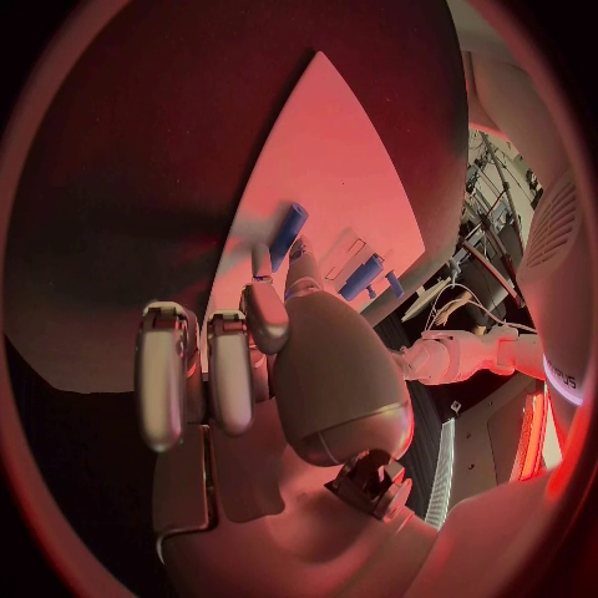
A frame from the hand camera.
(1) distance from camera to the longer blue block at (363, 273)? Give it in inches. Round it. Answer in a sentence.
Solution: Measured from the camera, the longer blue block at (363, 273) is 8 inches away.
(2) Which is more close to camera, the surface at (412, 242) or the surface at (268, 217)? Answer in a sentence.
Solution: Out of the surface at (412, 242) and the surface at (268, 217), closest to the camera is the surface at (268, 217).
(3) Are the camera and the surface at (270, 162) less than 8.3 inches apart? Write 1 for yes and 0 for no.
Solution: 1
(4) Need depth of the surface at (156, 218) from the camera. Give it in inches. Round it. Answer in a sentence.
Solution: Measured from the camera, the surface at (156, 218) is 3 inches away.
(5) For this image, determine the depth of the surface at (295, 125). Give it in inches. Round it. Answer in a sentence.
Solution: The picture puts the surface at (295, 125) at a depth of 3 inches.
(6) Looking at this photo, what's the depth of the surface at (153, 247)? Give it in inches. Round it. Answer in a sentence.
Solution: The z-distance from the camera to the surface at (153, 247) is 4 inches.
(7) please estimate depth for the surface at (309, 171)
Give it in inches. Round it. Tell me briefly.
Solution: The surface at (309, 171) is at a depth of 4 inches.
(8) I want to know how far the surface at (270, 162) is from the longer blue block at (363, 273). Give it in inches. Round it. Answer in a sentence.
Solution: The distance separating the surface at (270, 162) and the longer blue block at (363, 273) is roughly 6 inches.
